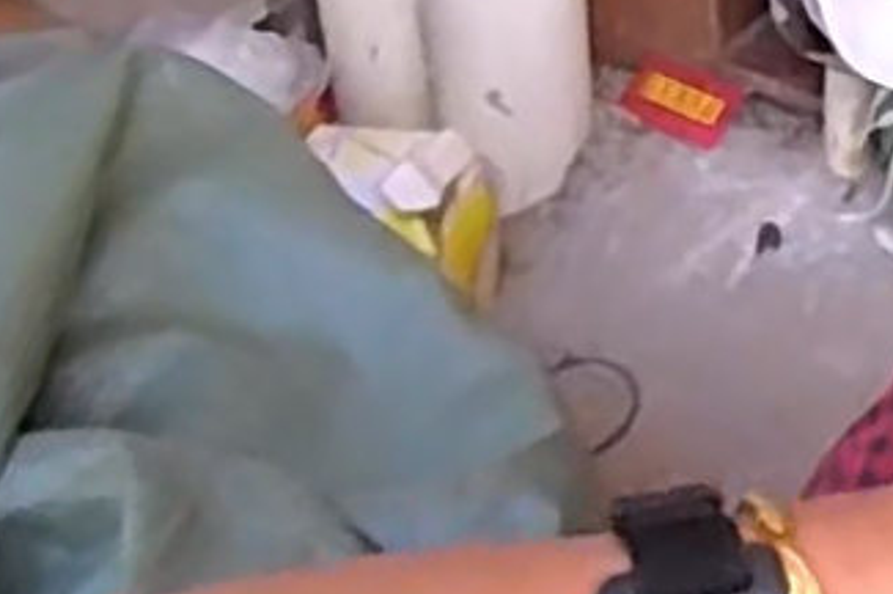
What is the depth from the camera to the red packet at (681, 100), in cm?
124.6
